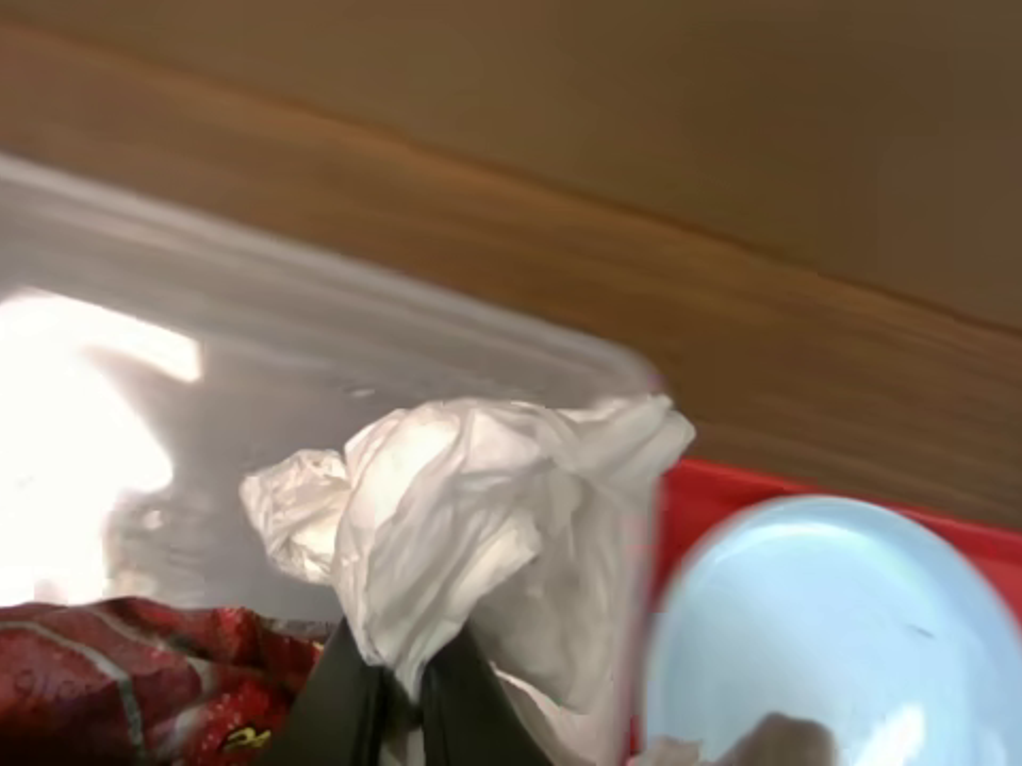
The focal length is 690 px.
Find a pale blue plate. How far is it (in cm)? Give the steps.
Position in the image: (831, 620)
Opposite edges: (654, 630), (1020, 630)
Size in the image = 1020 - 654 = 366 px
True size: about 16.6 cm
Depth = focal length * true size / size in the image = 690 * 16.6 / 366 = 31.3 cm
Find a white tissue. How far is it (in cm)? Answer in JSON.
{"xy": [473, 520], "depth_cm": 8.3}
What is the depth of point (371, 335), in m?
0.307
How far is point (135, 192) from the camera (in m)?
0.326
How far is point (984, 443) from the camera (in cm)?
34.8
